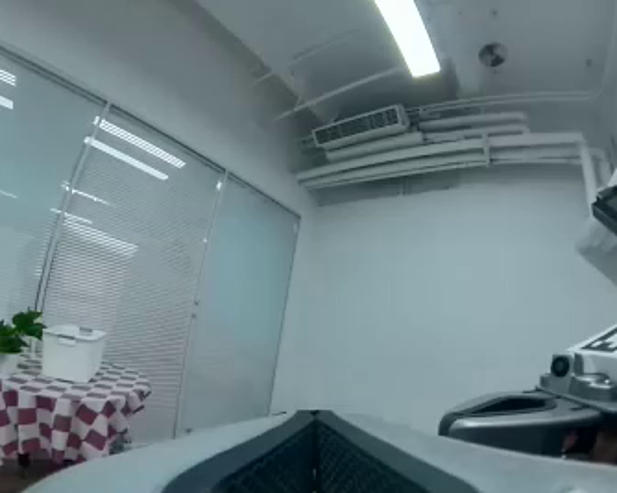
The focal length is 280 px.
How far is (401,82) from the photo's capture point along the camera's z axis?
8.048ft

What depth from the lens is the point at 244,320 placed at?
2.53m

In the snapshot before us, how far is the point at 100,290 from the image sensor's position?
62.58 inches

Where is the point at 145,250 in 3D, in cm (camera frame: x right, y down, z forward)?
(-118.0, 0.9, 186.7)

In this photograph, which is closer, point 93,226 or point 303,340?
point 93,226

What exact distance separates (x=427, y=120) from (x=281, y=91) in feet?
5.34

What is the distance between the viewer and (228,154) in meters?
2.49

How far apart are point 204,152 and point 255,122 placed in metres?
0.76

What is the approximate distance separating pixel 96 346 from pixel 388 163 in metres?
2.71

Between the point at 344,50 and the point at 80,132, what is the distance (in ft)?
7.18

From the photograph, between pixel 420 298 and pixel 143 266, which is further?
pixel 420 298

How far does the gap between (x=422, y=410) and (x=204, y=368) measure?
1.93m

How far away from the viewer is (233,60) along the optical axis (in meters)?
2.53

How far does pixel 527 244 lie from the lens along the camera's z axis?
2052 mm

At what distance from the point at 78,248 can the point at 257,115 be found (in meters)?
2.08

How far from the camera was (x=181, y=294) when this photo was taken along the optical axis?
206.3 centimetres

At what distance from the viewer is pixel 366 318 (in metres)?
2.64

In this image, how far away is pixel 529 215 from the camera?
211.4cm

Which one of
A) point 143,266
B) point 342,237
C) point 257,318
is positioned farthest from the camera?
point 342,237

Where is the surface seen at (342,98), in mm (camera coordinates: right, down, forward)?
(350, -1582, 2813)

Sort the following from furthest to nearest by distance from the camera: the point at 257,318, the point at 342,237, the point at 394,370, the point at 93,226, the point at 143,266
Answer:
the point at 342,237
the point at 257,318
the point at 394,370
the point at 143,266
the point at 93,226

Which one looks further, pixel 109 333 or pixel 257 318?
pixel 257 318

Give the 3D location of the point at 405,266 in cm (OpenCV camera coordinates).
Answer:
(94.4, 18.9, 261.1)
